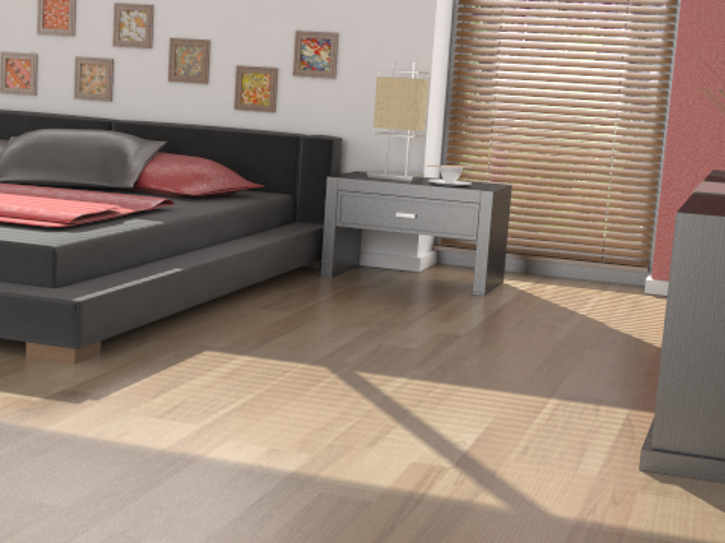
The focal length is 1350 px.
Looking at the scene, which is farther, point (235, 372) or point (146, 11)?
point (146, 11)

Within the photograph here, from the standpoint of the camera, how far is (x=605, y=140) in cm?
597

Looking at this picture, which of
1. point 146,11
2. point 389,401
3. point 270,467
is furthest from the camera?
point 146,11

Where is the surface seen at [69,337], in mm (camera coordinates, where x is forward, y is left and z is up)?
(3772, 833, -187)

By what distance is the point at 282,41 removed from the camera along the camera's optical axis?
6.05 metres

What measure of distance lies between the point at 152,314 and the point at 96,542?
182 centimetres

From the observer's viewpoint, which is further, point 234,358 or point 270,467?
point 234,358

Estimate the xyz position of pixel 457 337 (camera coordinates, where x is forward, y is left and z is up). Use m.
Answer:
(4.59, -0.32, -0.22)

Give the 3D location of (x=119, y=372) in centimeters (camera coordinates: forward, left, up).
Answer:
(375, 69, -28)

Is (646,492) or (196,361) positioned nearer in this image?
(646,492)

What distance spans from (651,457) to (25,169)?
328cm

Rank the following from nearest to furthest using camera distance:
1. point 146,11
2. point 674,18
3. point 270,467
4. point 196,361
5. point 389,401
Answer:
point 270,467, point 389,401, point 196,361, point 674,18, point 146,11

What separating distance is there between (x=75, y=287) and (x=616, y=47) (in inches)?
116

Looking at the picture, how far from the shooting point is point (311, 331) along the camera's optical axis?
452cm

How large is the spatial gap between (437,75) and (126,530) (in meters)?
3.80

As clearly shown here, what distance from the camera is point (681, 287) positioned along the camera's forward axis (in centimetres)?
312

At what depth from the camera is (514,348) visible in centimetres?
448

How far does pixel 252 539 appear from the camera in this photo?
8.29 ft

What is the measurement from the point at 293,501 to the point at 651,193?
11.7ft

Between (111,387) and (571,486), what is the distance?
1.28 m

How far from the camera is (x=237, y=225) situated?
17.3 feet

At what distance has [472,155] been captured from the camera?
6138 millimetres

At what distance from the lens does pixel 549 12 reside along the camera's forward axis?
598 centimetres
